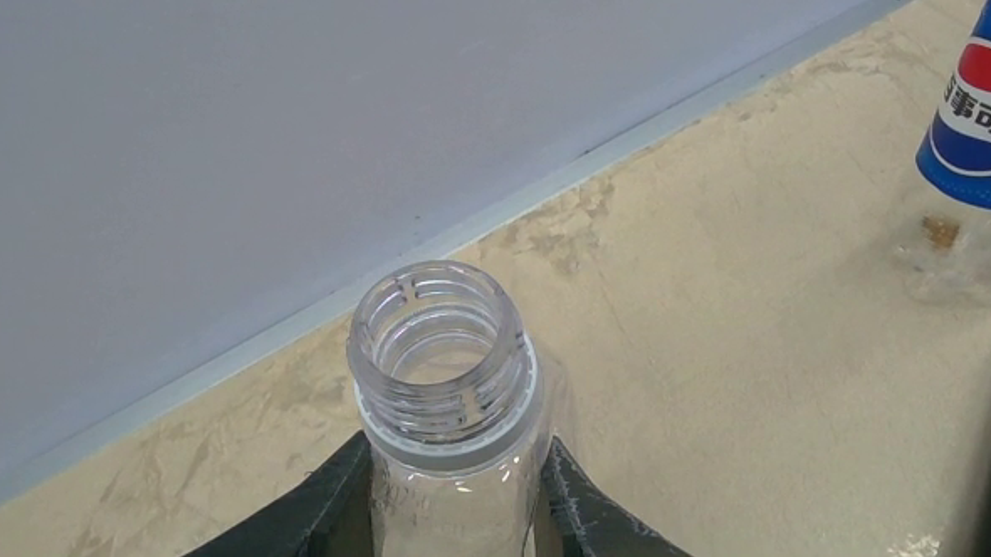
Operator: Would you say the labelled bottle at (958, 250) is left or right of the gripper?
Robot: right
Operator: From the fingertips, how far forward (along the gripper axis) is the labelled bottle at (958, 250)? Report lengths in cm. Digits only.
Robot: 16.5
